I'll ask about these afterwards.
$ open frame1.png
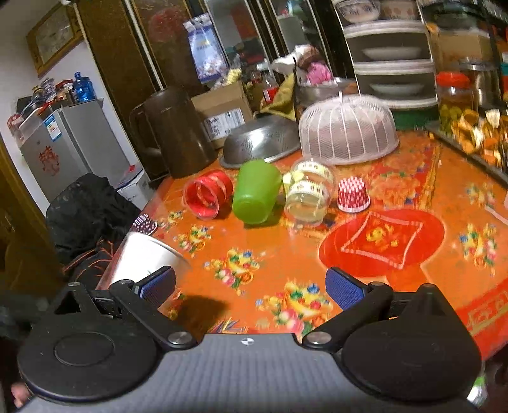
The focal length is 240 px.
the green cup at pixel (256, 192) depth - 13 in.
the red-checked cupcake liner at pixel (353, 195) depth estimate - 11 in.
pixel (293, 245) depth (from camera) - 12 in.
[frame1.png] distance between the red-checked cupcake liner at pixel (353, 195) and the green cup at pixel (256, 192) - 5 in.
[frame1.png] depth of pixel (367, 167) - 15 in.
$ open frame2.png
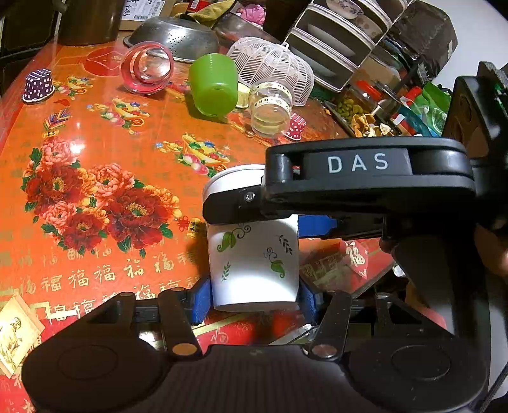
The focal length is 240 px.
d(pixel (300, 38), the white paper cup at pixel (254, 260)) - 26 in.
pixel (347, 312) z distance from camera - 3 in.
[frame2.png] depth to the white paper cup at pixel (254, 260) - 5 in.
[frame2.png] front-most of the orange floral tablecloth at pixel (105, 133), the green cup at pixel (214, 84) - The orange floral tablecloth.
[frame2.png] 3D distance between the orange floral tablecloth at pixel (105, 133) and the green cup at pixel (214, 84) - 5 in.
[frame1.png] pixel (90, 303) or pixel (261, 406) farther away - Pixel (90, 303).
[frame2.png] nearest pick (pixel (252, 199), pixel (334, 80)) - Pixel (252, 199).
